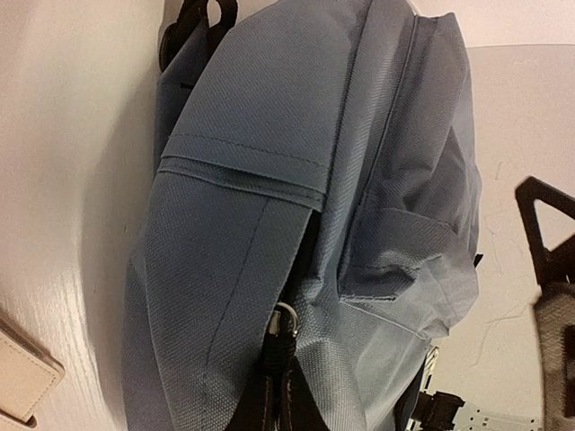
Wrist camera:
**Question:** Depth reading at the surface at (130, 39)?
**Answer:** 142 millimetres

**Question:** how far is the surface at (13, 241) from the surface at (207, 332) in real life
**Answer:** 114 millimetres

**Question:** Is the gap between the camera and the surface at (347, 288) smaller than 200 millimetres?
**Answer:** yes

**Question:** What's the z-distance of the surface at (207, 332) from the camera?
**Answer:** 90 millimetres

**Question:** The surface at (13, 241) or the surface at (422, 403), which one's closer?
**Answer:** the surface at (13, 241)

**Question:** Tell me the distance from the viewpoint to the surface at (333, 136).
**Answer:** 112 millimetres

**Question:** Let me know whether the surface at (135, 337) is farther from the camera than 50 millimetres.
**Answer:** yes

